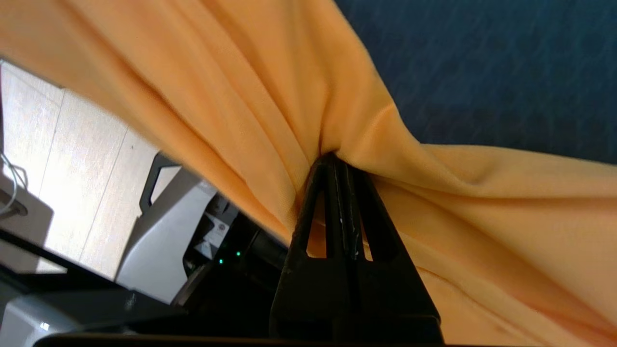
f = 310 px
For point x=57, y=177 versus point x=151, y=200, closer to the camera is point x=151, y=200.
The camera's distance to point x=104, y=195 comes out to 999 millimeters.
As the crow flies, point x=151, y=200 to point x=57, y=177 is 668 millimeters.
Between point x=122, y=134 and point x=30, y=313, the one closer to the camera is point x=30, y=313.
By my estimate, point x=47, y=93 is 916 millimeters from the camera.
